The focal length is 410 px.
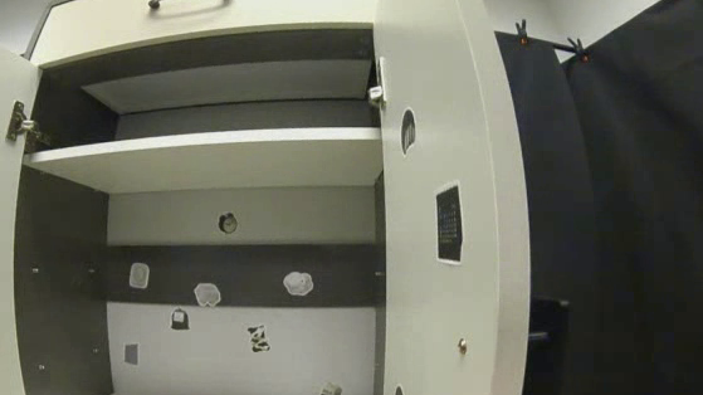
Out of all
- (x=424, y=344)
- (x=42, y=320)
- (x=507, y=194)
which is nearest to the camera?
(x=507, y=194)

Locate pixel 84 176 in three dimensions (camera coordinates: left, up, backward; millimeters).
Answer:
(395, 49, -509)

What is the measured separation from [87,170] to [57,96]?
158 mm

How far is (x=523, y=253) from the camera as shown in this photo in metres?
0.150

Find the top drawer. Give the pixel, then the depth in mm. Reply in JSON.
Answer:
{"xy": [215, 9], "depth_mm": 455}

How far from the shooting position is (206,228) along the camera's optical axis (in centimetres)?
64.5

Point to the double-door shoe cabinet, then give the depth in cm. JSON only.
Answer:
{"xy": [229, 167], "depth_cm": 51.3}

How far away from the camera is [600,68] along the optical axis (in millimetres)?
1001

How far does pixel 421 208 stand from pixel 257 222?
1.416 ft

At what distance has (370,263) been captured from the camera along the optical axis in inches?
25.32

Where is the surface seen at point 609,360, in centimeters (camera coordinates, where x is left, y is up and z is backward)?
(-62.0, -38.9, -72.3)

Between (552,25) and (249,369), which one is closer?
(249,369)

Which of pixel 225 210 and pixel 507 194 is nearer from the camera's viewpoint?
pixel 507 194

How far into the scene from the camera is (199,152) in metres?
0.445

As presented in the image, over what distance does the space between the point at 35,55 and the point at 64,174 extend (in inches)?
8.70

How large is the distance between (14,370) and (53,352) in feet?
0.324

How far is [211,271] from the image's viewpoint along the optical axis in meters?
0.630

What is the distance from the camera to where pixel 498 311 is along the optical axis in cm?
14.4

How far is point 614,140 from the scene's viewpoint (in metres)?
0.911
